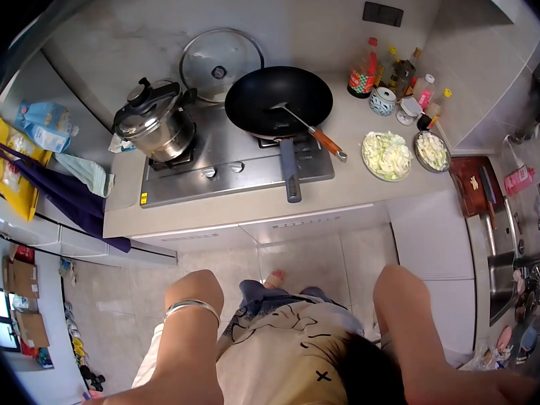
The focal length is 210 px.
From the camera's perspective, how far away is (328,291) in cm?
142.0

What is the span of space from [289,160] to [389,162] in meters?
0.360

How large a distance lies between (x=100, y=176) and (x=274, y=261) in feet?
4.068

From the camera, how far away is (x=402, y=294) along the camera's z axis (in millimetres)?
175

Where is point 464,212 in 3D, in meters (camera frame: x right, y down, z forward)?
(0.780, 0.037, 0.553)

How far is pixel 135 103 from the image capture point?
18.73 inches

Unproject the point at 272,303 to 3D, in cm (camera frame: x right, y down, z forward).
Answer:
(0.3, 24.6, 46.0)

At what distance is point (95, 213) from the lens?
2.110 feet

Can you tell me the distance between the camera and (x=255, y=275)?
141.8 centimetres

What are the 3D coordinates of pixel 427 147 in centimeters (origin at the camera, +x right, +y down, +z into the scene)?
(58.4, -20.9, 58.7)

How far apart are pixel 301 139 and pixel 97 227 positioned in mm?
903

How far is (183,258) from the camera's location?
148.5cm

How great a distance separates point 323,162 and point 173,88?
0.536 metres

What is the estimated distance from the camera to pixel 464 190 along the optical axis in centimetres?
57.0

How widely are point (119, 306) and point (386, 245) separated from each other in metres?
2.483

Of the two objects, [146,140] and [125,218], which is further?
[125,218]

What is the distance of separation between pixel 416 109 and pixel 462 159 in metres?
0.331

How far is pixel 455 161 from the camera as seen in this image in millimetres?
612

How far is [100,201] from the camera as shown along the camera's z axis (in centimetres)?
71.8
